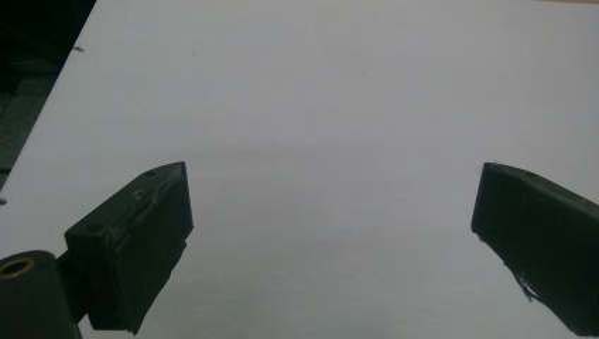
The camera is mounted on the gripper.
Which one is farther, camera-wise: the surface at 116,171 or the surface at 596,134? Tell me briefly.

It's the surface at 596,134.

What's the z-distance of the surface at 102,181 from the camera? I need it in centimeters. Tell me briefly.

Maybe 14.8 cm.

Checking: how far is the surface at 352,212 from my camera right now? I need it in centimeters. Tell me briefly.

I'd estimate 15.5 cm.

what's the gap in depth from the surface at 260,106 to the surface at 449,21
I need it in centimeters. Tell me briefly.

11.7 cm.

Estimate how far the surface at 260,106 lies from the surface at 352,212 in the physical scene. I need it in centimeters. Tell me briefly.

I'd say 9.0 cm.

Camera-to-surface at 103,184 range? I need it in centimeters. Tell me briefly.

Somewhere near 14.8 cm.

